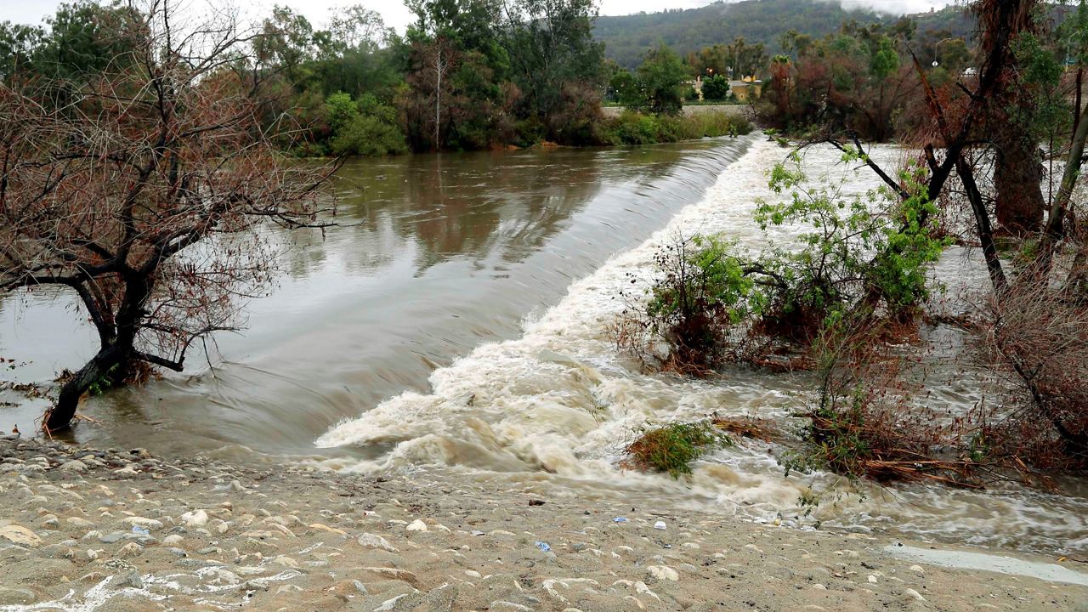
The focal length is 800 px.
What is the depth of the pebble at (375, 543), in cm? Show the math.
Edges: (357, 542), (398, 550)
Actual size ≈ 26.6 cm
Size in pixels = √((398 - 357)² + (550 - 542)²) = 42 px
Depth = focal length × actual size / size in pixels = 800 × 26.6 / 42 = 506.7 cm
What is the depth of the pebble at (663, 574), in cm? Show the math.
Edges: (647, 571), (678, 574)
Actual size ≈ 18.8 cm
Size in pixels = √((678 - 647)² + (574 - 571)²) = 31 px
Depth = focal length × actual size / size in pixels = 800 × 18.8 / 31 = 485.2 cm
